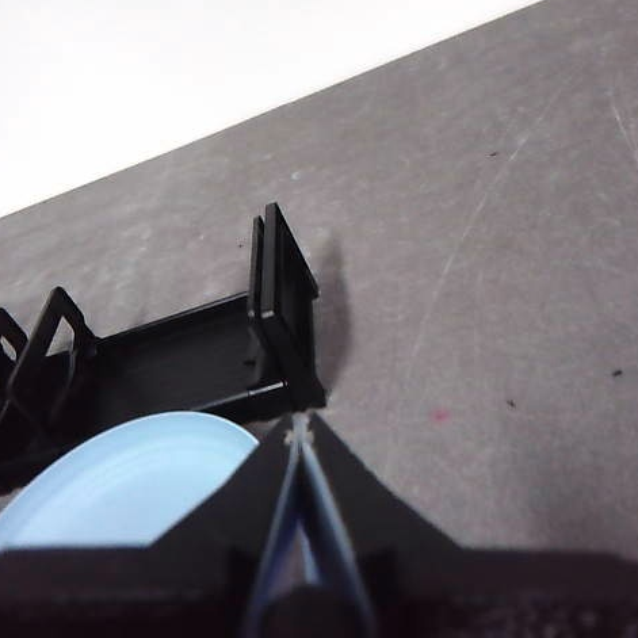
For alignment with the blue plate @ (113, 484), the direction of travel is left.
The camera is separated from the blue plate @ (113, 484) by 38 centimeters.
From the wrist cam's viewpoint, getting the tool on the blue plate @ (113, 484) means going down.
